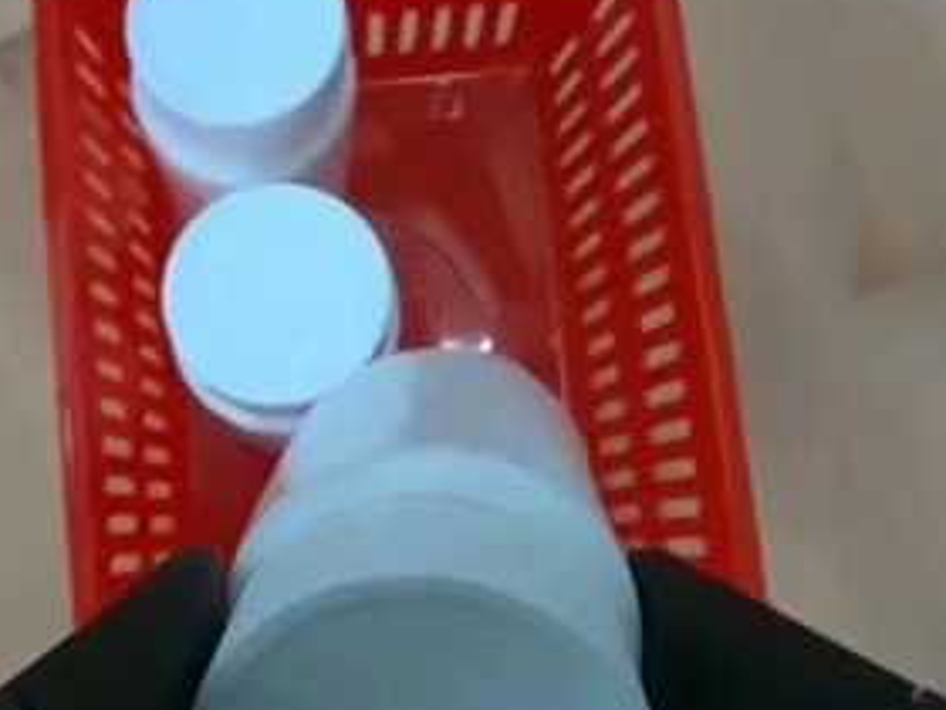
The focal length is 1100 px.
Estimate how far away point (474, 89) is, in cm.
24.9
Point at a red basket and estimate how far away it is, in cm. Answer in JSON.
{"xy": [525, 170], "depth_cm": 24.6}
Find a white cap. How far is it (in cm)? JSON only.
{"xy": [275, 292], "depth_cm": 16.9}
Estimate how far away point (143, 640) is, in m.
0.083
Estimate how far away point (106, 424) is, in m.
0.192
